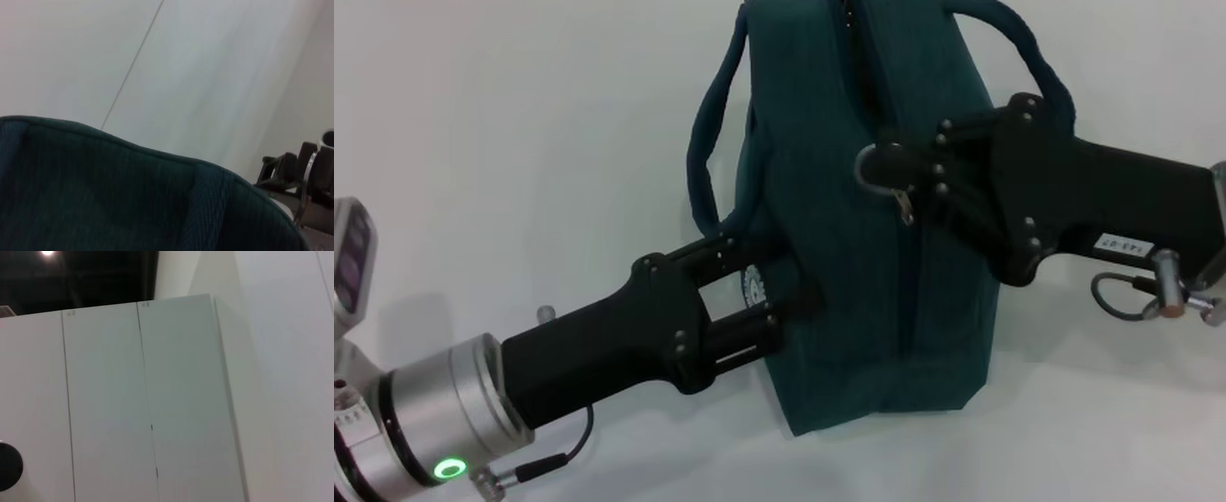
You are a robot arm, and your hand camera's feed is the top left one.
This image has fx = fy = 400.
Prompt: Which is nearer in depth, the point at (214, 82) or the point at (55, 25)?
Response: The point at (55, 25).

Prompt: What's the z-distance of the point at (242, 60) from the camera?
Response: 1.160 meters.

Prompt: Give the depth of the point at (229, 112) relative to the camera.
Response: 1.223 meters.

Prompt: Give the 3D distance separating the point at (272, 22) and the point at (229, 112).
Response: 0.328 meters.

